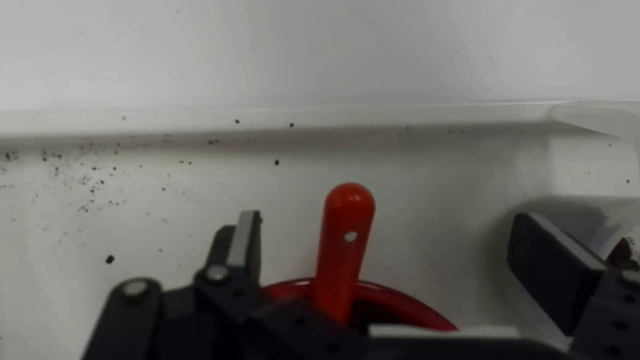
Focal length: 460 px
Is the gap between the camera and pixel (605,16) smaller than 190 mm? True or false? false
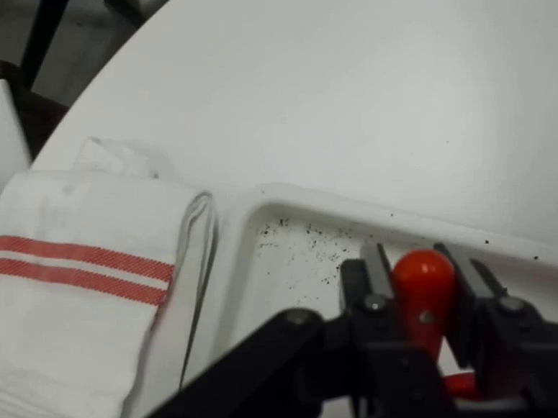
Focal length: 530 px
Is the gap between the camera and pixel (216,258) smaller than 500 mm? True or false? true
